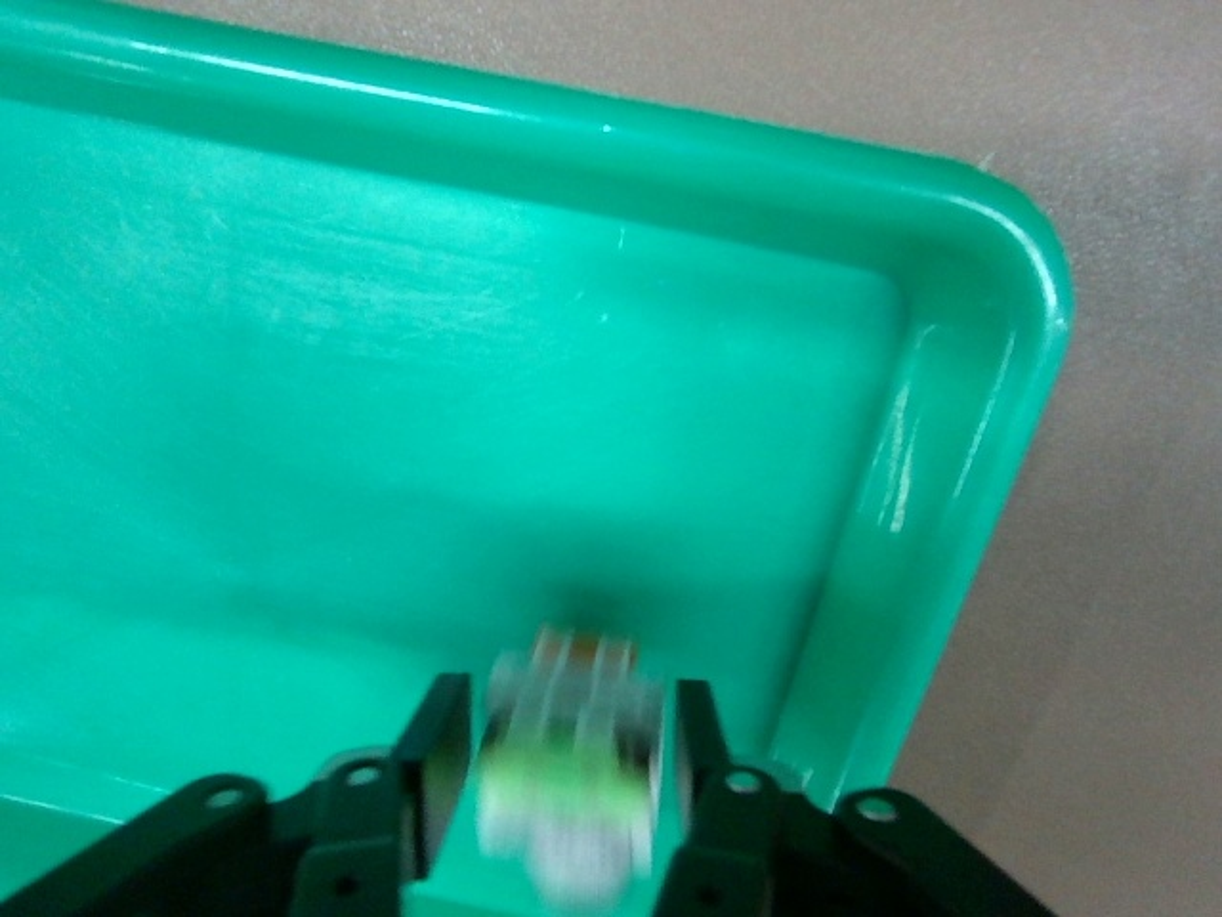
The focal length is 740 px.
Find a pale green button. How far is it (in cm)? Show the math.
Pixel: (566, 776)
Endpoints: (478, 759), (660, 784)
Span in the image = √((660 − 478)² + (784 − 759)²) = 184 px
Physical span ≈ 3.5 cm
Distance from the camera = focal length × physical span / span in the image = 740 × 3.5 / 184 = 14.1 cm
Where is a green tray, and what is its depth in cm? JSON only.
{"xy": [478, 383], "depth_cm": 16.9}
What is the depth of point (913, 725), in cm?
19.4
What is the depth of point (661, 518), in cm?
17.7
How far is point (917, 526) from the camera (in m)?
0.151
